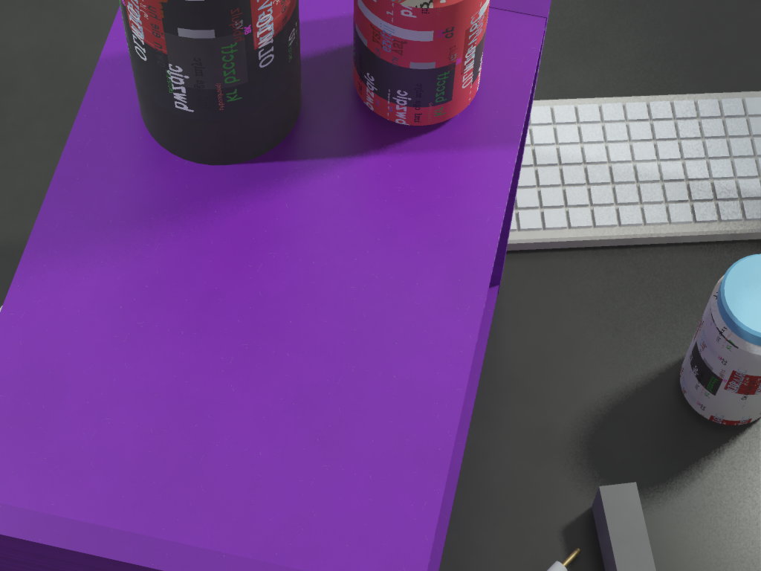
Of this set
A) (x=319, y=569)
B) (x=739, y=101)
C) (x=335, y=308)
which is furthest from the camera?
(x=739, y=101)

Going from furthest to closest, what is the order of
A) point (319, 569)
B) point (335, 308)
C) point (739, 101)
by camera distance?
point (739, 101), point (335, 308), point (319, 569)

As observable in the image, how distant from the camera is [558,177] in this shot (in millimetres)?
1190

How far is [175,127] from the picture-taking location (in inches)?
31.69

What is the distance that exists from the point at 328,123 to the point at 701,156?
0.454 metres

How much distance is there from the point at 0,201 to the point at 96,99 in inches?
14.59

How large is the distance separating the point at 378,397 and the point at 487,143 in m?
0.161

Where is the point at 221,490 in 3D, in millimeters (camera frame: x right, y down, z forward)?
(-75, 96, 737)

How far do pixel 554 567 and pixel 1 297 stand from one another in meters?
0.446

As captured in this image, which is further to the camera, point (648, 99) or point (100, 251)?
point (648, 99)

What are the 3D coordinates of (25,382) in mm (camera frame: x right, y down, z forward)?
(-173, 47, 762)

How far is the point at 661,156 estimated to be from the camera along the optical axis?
1202 millimetres

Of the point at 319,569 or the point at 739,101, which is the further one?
the point at 739,101

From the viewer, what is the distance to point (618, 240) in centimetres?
117.3

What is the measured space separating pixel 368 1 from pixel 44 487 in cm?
28.1

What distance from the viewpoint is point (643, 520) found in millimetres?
1035

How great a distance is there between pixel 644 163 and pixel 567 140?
6.2 centimetres

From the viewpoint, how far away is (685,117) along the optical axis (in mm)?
1222

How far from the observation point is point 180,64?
2.472 feet

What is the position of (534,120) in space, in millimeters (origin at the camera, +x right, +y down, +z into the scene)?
(120, -129, 1216)

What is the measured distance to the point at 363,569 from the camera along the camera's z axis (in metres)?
0.719

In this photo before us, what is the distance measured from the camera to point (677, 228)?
1174 mm

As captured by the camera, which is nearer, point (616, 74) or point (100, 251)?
point (100, 251)
